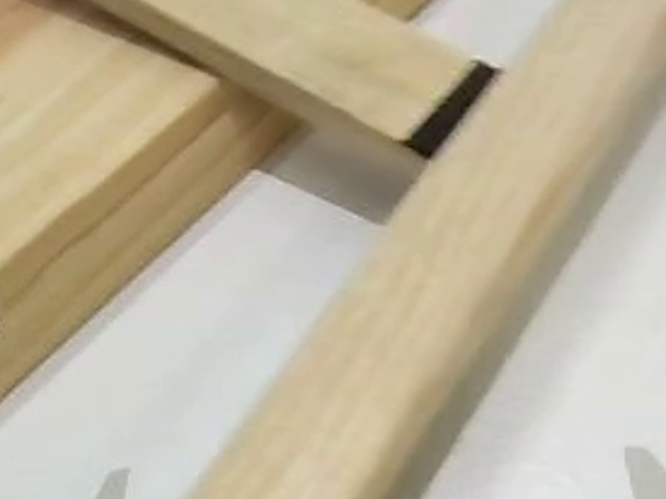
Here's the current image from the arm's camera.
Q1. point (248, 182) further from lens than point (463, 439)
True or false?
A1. true

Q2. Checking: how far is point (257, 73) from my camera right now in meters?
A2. ~0.151 meters

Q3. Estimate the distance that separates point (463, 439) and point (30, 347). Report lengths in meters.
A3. ~0.088 meters

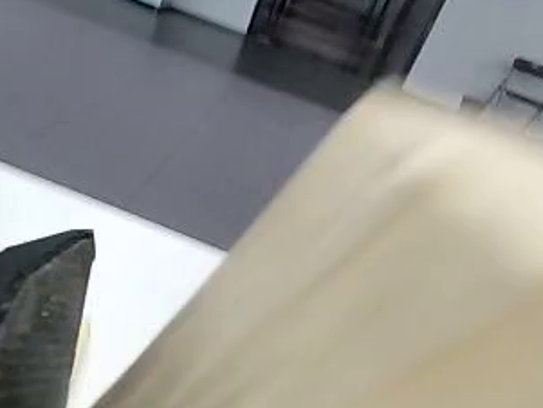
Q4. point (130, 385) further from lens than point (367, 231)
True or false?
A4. true

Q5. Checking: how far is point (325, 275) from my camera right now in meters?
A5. ~0.067 meters

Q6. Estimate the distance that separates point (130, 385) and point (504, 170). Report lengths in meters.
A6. ~0.061 meters

